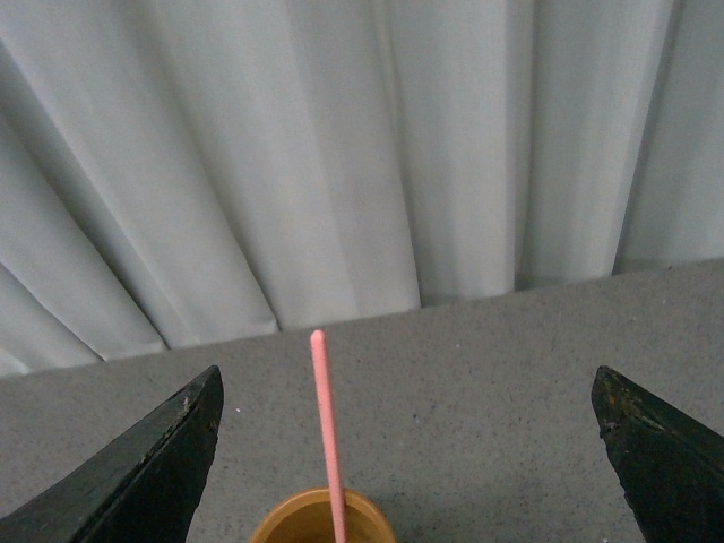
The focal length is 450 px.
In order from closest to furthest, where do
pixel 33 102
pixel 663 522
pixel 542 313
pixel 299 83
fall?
pixel 663 522
pixel 299 83
pixel 33 102
pixel 542 313

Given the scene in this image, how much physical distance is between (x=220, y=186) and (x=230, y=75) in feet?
0.352

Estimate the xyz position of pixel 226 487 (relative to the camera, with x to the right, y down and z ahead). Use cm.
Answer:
(-12.2, 18.9, 40.2)

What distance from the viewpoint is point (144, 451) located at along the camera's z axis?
71 mm

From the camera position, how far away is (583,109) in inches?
16.56

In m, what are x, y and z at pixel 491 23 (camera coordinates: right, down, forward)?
(0.097, -0.191, 0.335)

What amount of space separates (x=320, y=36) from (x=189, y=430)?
12.67 inches

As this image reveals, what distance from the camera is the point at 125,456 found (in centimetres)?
7.0

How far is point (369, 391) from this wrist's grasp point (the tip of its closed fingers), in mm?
362

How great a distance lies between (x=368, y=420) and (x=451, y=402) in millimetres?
81

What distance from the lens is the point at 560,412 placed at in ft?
1.304

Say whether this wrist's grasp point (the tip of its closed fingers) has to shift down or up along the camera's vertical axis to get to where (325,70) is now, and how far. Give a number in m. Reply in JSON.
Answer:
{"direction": "up", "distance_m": 0.182}

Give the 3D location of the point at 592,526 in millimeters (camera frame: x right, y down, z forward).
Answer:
(168, 183, 326)

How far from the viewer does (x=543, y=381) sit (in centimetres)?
42.4

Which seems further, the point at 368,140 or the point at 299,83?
the point at 368,140

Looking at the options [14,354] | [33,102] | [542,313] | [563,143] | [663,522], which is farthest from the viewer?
[14,354]

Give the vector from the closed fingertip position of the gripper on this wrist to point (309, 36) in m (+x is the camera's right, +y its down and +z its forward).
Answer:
(-0.047, -0.198, 0.227)

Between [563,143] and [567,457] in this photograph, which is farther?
[563,143]

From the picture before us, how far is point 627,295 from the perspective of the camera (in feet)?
1.582

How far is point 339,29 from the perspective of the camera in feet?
1.094

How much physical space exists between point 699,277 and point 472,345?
0.852ft

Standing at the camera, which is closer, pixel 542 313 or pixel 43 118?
pixel 43 118

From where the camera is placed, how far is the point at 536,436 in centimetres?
38.5

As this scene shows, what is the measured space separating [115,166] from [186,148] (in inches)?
2.30

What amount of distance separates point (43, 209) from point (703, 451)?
0.494 m

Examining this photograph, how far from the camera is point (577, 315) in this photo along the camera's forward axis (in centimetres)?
47.5

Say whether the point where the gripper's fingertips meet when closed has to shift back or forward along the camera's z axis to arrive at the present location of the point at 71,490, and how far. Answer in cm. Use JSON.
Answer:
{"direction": "back", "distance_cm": 3.7}
